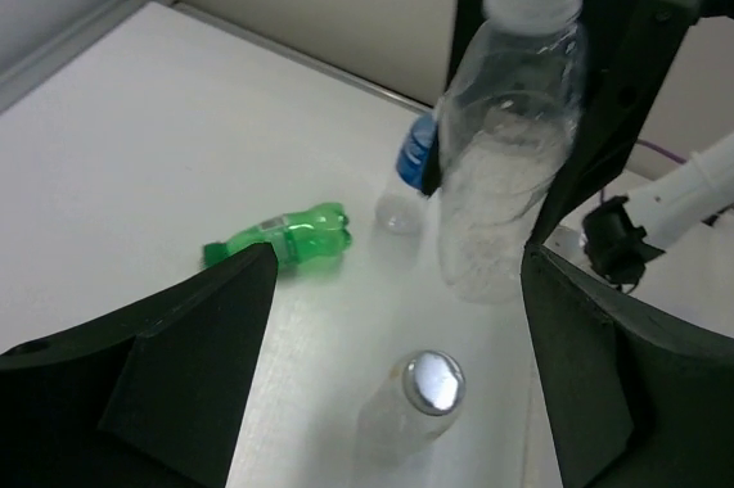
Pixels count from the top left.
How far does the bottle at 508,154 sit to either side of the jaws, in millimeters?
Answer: right 42
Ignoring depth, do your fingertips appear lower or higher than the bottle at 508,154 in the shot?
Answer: lower
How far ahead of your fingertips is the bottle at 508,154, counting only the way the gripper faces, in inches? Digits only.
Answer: 2.1
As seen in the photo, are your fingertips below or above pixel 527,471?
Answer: above
